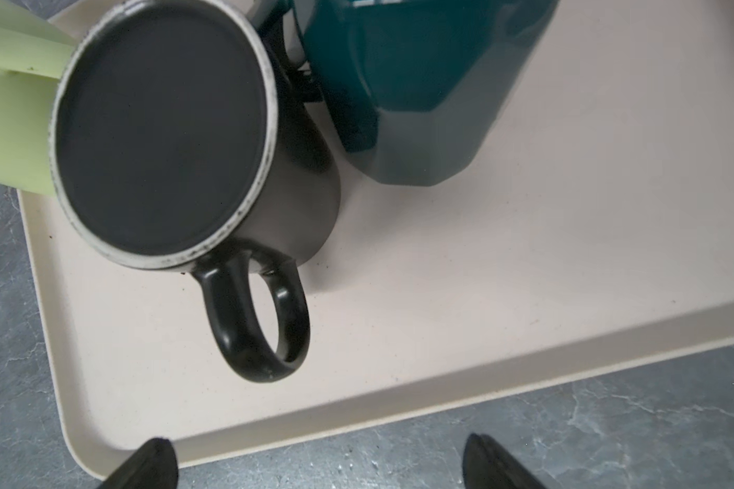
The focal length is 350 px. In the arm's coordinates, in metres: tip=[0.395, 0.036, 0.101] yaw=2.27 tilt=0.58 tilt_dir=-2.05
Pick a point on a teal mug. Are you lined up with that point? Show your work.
Teal mug: at (414, 50)
Going straight down, the gripper lands at: (363, 372)
Gap right in the picture ≈ 0.025 m
Gap up in the picture ≈ 0.097 m
Picture right, in the arm's axes = (cos(yaw), sin(yaw)) = (cos(2.27), sin(2.27)) = (-0.644, 0.765)
Picture up, in the arm's axes = (-sin(yaw), cos(yaw)) = (-0.765, -0.644)
Move = gap right * picture right + gap up * picture up = 0.025 * (-0.644, 0.765) + 0.097 * (-0.765, -0.644) = (-0.090, -0.043) m
New position = tip + move = (0.395, 0.036) + (-0.090, -0.043) = (0.305, -0.007) m
Distance to move = sqrt((-0.090)^2 + (-0.043)^2) = 0.100 m
Lined up (within 0.02 m)? 0.100 >= 0.02, so no
